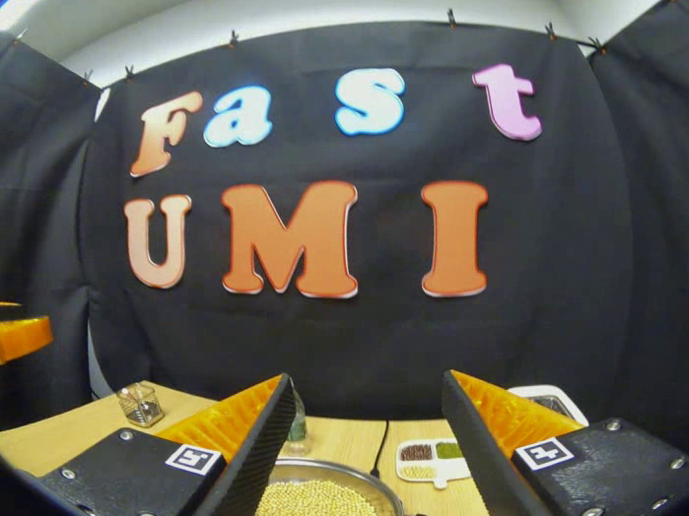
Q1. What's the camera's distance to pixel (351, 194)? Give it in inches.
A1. 27.8 in

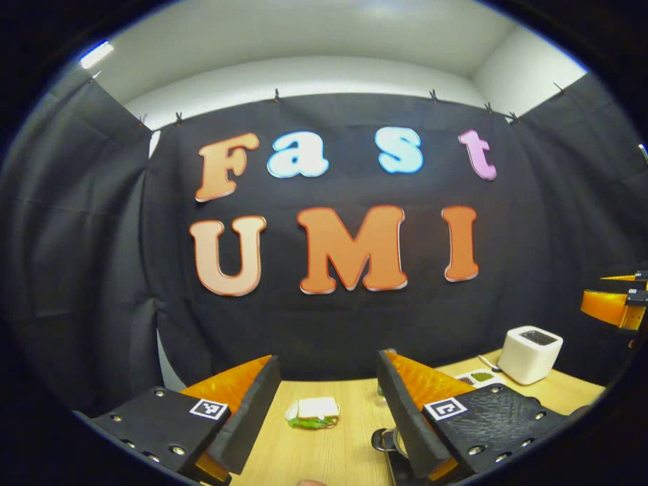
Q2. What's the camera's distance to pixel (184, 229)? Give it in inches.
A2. 28.1 in

